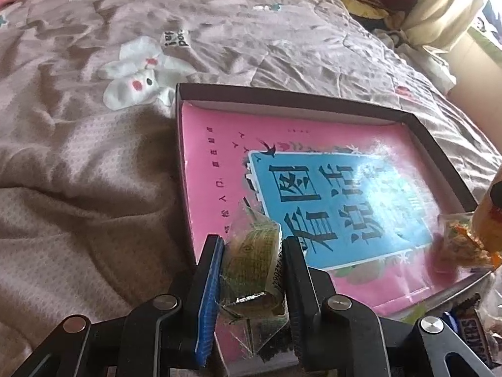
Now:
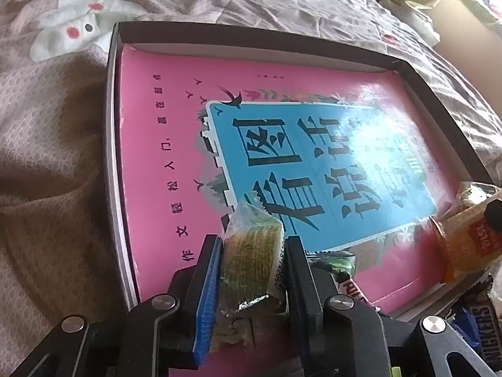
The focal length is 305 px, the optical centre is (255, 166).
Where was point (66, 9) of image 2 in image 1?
[127, 62]
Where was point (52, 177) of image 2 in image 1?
[138, 201]
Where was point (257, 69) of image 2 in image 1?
[287, 124]
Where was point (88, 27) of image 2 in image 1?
[148, 81]
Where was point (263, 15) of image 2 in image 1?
[291, 73]
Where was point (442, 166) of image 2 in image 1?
[439, 203]
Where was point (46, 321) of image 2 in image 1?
[128, 304]
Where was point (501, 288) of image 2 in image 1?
[491, 307]
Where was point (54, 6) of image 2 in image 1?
[115, 58]
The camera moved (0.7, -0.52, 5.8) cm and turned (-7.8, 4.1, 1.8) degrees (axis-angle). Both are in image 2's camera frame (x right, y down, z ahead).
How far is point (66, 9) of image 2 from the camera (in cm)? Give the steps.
In image 1: (127, 62)
Lens distortion: too large to triangulate
Depth by eye ≈ 20.5 cm
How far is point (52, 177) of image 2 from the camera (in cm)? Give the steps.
In image 1: (138, 201)
Lens distortion: too large to triangulate
Depth by eye ≈ 11.3 cm
